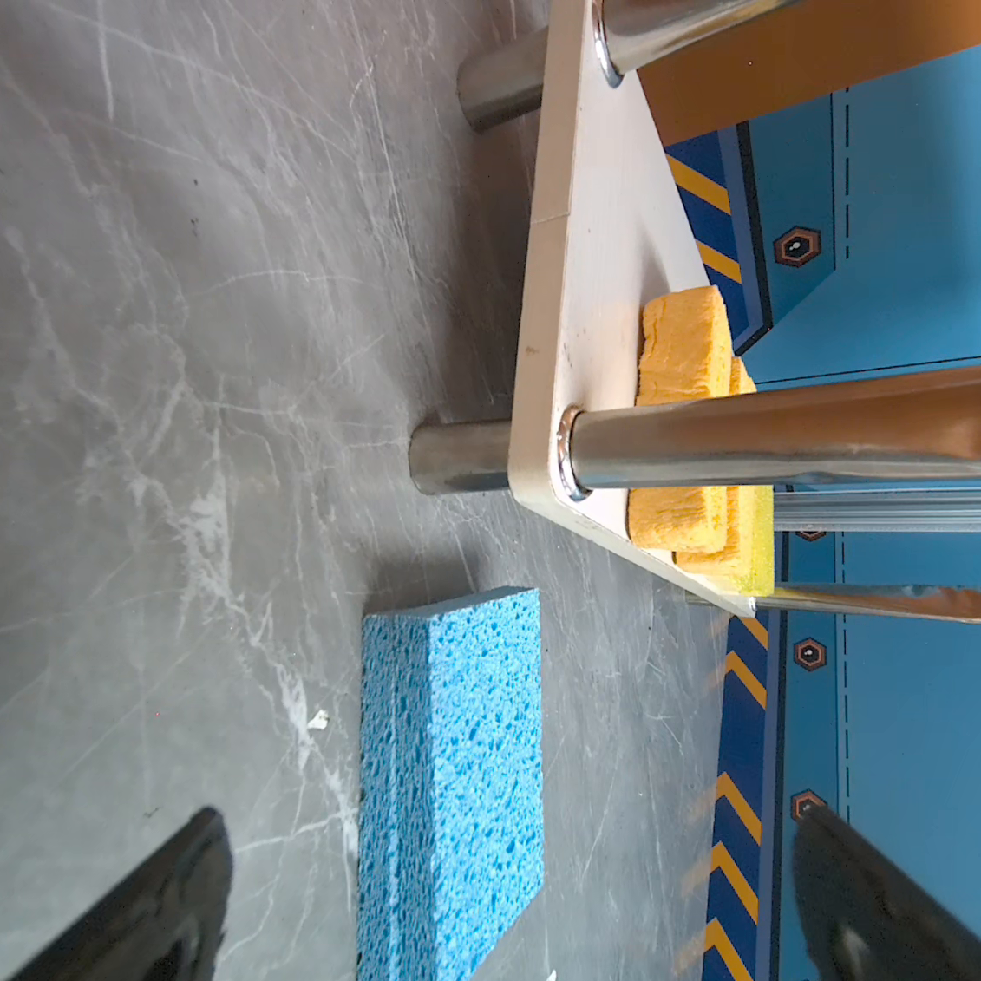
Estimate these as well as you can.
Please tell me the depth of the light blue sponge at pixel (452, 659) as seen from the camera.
I'd say 0.196 metres.

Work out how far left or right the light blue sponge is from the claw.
That's 0.019 metres to the left.

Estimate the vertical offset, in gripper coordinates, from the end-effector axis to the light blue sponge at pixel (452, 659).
You'd move 0.042 metres down.

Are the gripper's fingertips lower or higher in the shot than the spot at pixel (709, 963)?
The gripper's fingertips are higher in the shot.

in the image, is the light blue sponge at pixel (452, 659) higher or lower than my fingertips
The light blue sponge at pixel (452, 659) is higher in the image.

